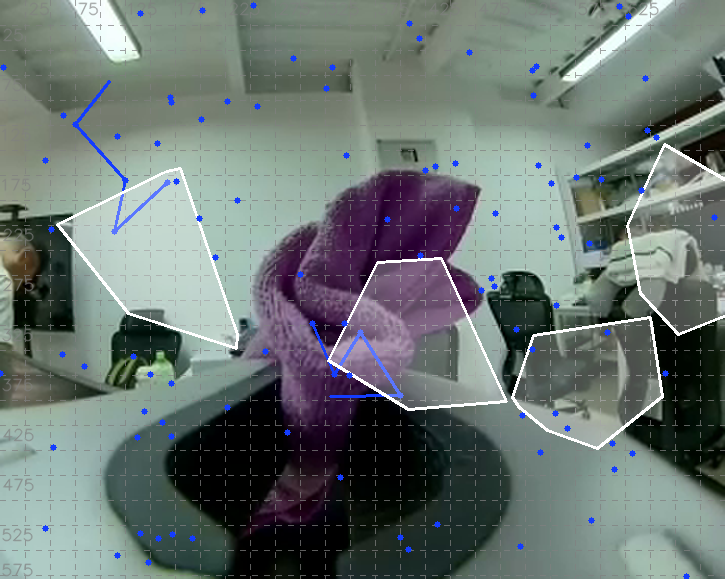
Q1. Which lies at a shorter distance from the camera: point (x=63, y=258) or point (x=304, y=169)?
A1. point (x=63, y=258)

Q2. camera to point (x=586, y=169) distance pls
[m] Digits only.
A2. 2.16

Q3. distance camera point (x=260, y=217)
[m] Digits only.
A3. 1.86

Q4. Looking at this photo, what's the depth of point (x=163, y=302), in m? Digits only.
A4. 1.72

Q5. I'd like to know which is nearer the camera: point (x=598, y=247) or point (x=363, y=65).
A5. point (x=363, y=65)

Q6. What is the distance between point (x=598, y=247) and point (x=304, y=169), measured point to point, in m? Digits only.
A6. 2.53

